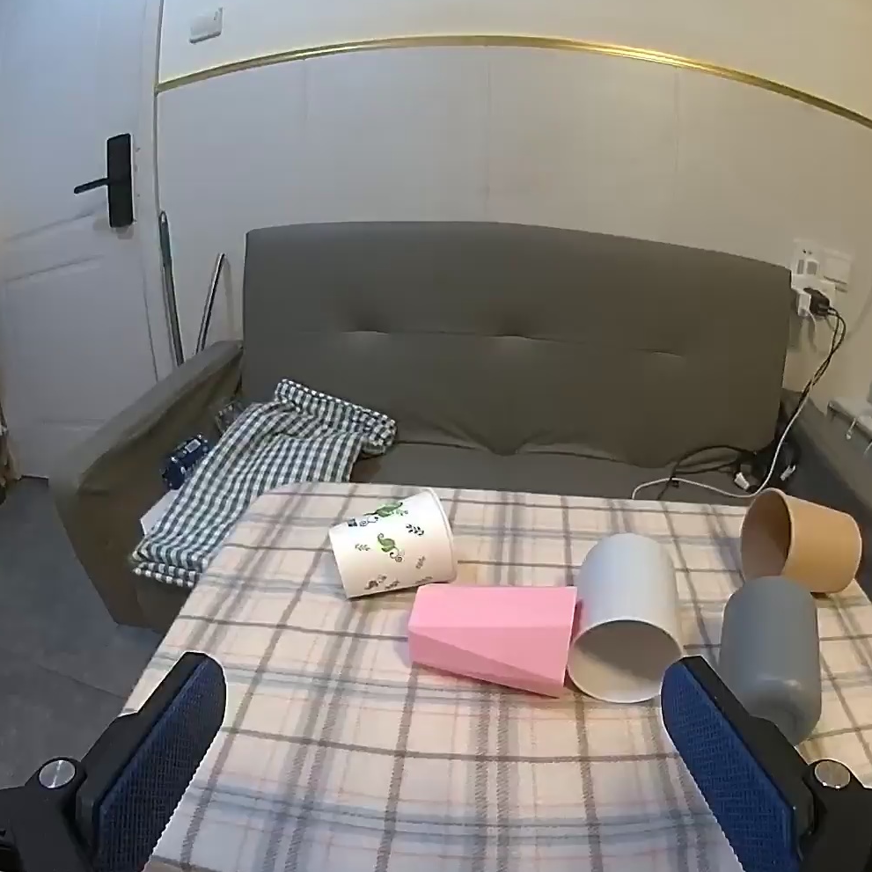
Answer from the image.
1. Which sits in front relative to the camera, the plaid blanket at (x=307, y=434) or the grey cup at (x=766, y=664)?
grey cup
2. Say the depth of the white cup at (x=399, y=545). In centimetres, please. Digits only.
37.2
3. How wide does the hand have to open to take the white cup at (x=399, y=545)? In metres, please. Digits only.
0.082
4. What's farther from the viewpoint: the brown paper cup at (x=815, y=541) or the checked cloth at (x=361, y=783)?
brown paper cup
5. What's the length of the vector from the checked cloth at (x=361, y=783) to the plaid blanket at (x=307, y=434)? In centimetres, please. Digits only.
80.0
